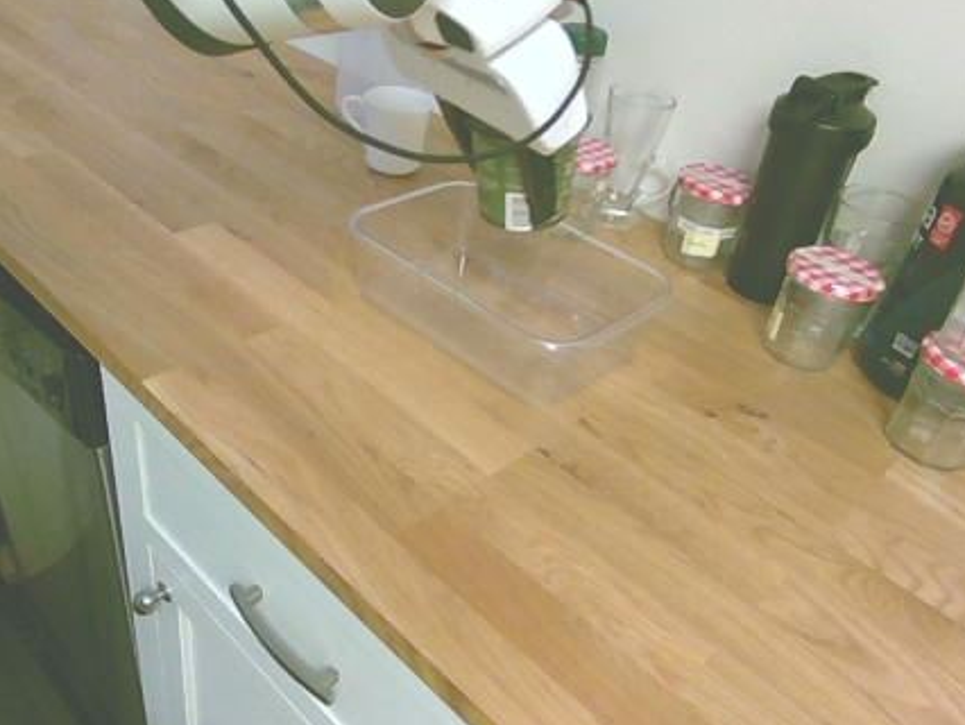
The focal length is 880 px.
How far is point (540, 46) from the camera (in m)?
0.531
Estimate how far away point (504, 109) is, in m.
0.588
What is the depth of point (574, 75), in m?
0.546
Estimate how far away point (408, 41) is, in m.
0.648
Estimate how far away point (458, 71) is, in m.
0.608
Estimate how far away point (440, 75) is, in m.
0.640
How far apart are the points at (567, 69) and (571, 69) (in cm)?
0.3
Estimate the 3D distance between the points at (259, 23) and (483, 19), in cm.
13.1
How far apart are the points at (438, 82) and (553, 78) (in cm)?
13.4
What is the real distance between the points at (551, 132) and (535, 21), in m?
0.068
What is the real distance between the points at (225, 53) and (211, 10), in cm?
4.4
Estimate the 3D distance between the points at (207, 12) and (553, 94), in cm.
21.1
